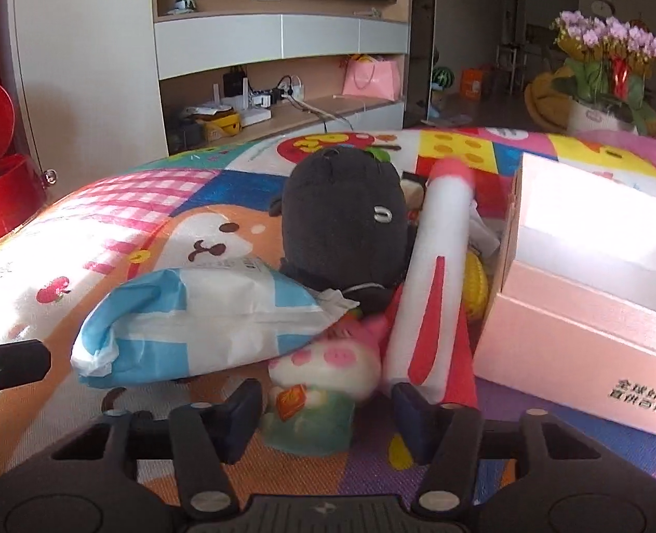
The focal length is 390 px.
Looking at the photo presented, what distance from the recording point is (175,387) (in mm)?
175

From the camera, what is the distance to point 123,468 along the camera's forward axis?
61 mm

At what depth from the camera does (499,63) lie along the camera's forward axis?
4.677m

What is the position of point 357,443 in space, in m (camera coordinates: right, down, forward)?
(0.013, 0.075, 0.152)

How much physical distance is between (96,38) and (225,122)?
0.661m

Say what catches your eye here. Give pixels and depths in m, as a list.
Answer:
- blue-and-white soft plastic packet (205, 325): 0.140 m
- open pink cardboard box (595, 341): 0.137 m
- black plush toy (346, 221): 0.187 m

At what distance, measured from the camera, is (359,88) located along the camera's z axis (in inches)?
84.25

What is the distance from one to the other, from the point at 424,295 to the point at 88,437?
0.456 ft

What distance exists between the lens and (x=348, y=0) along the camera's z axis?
1.751m

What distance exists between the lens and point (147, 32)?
0.915 metres

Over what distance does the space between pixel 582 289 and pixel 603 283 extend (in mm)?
159

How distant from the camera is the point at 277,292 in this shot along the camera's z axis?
14.7cm

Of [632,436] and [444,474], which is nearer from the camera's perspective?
[444,474]

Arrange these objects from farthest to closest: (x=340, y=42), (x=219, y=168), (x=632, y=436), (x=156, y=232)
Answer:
1. (x=340, y=42)
2. (x=219, y=168)
3. (x=156, y=232)
4. (x=632, y=436)

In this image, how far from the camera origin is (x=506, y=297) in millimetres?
152

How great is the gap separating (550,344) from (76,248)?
0.342m

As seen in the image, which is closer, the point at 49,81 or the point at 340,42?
the point at 49,81

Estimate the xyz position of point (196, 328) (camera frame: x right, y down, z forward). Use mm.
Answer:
(-50, 23, 139)
